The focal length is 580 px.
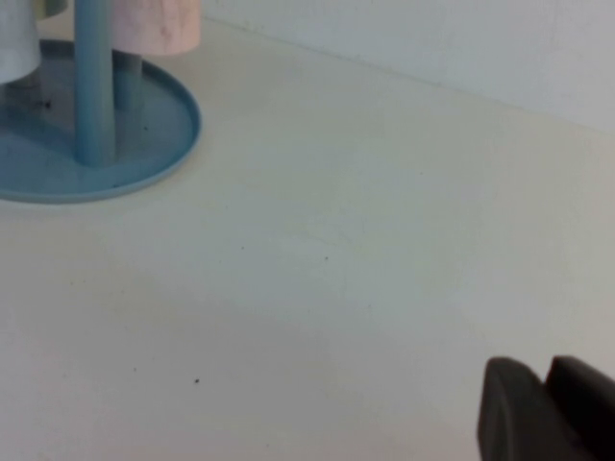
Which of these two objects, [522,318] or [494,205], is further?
[494,205]

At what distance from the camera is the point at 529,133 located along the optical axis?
0.552 meters

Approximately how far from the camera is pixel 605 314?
1.252 feet

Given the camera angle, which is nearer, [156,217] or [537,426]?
[537,426]

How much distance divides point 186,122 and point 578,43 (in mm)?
369

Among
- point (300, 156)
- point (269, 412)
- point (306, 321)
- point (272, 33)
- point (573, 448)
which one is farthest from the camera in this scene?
point (272, 33)

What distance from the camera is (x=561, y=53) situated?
55.2 centimetres

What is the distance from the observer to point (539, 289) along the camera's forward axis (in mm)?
385

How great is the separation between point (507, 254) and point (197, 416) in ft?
0.807

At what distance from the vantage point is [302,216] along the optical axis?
38.7 cm

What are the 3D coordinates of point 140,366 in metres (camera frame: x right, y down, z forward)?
(-0.078, 0.058, 0.277)

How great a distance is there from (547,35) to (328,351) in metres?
0.405

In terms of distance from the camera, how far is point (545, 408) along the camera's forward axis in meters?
0.096

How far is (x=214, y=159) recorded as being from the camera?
0.416 m

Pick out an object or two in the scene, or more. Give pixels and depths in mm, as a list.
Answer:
- stand [145,126]: 426 mm

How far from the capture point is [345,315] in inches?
12.99

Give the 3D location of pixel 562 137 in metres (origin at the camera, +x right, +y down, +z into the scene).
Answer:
(0.245, -0.100, 0.560)

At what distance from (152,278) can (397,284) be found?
146 mm
